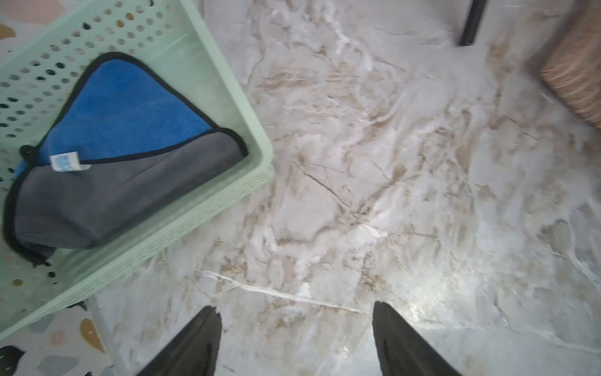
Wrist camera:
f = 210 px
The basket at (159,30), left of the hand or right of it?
left

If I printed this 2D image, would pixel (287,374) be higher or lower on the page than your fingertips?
lower

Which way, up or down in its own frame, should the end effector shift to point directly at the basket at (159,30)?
up

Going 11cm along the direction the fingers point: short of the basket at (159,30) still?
yes

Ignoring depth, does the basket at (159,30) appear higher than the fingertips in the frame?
yes

